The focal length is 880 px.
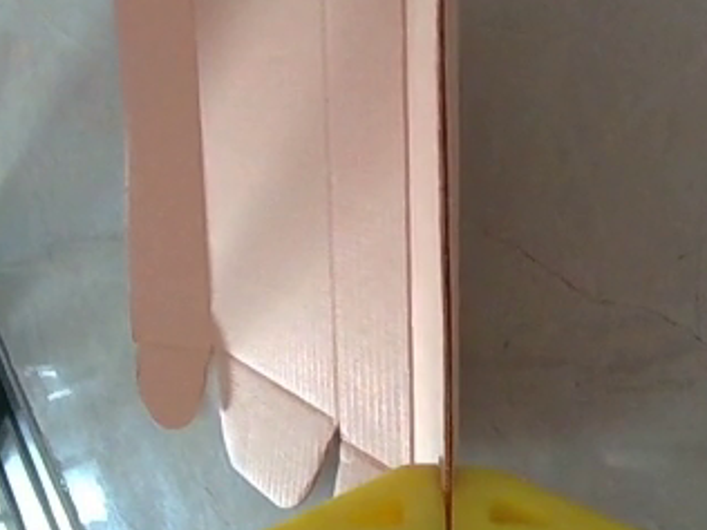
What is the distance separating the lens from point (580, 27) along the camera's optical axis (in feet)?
0.744

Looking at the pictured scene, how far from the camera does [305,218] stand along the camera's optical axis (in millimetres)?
309

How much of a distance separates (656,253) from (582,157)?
0.108 feet

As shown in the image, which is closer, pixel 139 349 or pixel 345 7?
pixel 345 7

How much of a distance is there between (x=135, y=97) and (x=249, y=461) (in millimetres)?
171

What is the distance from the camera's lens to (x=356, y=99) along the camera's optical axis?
11.32 inches

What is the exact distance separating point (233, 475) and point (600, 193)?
0.617ft

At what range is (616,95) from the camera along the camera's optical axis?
219 millimetres

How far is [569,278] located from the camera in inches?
9.10

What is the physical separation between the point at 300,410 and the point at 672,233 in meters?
0.151

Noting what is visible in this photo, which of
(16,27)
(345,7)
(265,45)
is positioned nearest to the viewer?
(345,7)

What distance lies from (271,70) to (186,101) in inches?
2.28

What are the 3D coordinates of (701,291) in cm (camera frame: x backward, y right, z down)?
(-20.4, 8.3, 0.6)

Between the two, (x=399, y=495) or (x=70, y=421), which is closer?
(x=399, y=495)

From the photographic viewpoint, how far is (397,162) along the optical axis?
274 mm

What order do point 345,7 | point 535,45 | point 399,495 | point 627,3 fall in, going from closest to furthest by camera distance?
point 399,495 < point 627,3 < point 535,45 < point 345,7

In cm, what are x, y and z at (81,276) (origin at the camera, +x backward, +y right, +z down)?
(-43.5, -12.9, 0.4)

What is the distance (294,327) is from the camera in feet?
1.031

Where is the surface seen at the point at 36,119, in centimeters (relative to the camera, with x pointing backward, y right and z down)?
(-47.5, -16.6, -7.8)

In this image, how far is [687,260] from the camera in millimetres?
206

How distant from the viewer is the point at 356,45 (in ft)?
0.942

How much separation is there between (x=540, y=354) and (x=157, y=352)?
0.646 feet
